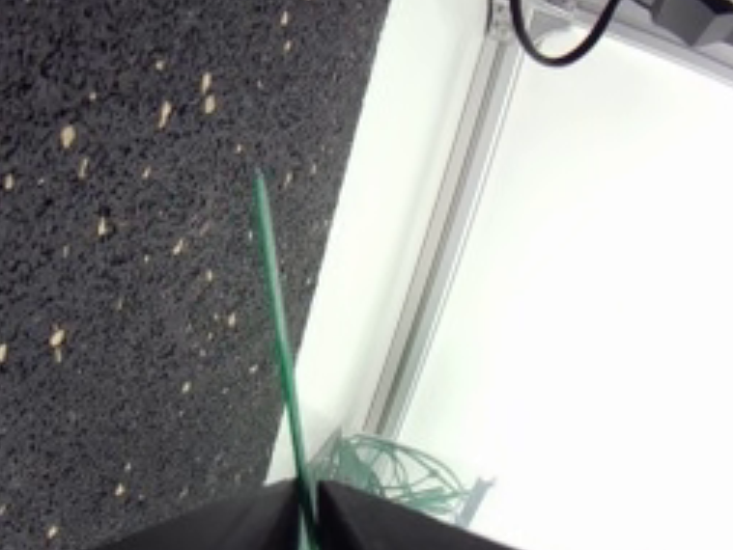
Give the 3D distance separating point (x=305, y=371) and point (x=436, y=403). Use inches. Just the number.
15.2
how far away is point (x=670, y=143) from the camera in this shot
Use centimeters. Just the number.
63.0
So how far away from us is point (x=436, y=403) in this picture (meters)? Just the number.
0.802
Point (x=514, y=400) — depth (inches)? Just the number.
30.2
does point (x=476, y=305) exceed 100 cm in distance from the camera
No
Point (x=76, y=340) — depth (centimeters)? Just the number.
17.6
